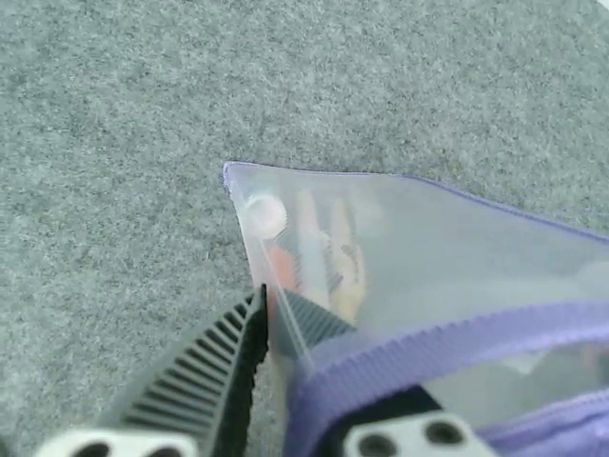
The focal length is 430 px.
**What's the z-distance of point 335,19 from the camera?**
Estimated at 29.9 cm.

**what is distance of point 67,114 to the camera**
24.7 cm from the camera.

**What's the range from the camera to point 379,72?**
Close to 30.3 cm.

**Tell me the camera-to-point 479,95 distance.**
32.2 cm, roughly.

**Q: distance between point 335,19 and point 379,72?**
Approximately 4.7 cm.

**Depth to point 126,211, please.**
24.8 cm.

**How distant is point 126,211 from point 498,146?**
About 26.3 cm.

